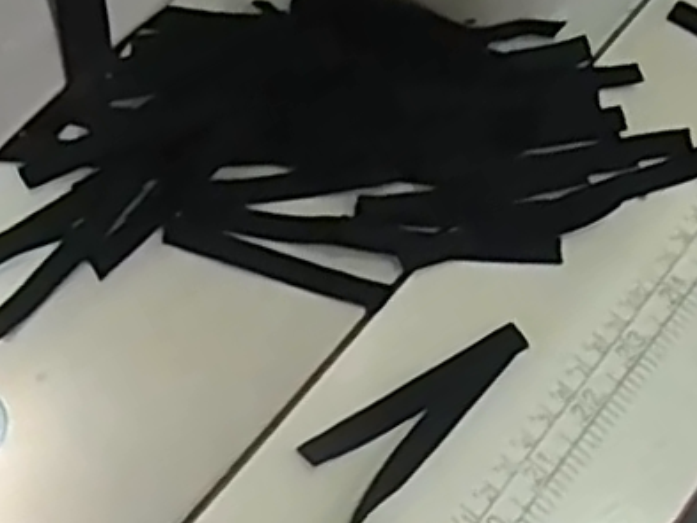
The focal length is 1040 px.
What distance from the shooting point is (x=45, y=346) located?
343mm

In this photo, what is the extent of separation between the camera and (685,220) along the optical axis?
0.358 m

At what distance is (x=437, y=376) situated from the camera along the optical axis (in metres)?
0.336

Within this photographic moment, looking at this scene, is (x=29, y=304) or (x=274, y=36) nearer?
(x=29, y=304)

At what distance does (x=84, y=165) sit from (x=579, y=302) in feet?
0.580

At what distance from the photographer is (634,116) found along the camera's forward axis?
0.369 metres

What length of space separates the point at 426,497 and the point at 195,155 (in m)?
0.141

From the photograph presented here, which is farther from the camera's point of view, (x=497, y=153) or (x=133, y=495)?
(x=497, y=153)

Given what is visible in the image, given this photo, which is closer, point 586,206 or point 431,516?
point 431,516

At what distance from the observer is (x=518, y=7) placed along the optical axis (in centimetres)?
38.1

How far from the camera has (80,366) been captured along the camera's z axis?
1.119 ft

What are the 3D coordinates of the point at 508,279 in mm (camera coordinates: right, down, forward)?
(54, 6, 350)

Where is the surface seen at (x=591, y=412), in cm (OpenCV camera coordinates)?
(7.7, 4.8, 33.2)

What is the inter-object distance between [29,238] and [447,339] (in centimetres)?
14.5

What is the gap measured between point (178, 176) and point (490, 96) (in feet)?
0.378

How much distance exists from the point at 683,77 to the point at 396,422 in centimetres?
16.8

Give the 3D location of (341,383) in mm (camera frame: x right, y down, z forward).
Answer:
(-2, 39, 337)

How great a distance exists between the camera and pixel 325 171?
367mm

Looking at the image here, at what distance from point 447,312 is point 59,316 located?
128 millimetres

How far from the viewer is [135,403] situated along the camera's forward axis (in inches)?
13.32

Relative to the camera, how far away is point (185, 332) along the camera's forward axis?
34.7cm
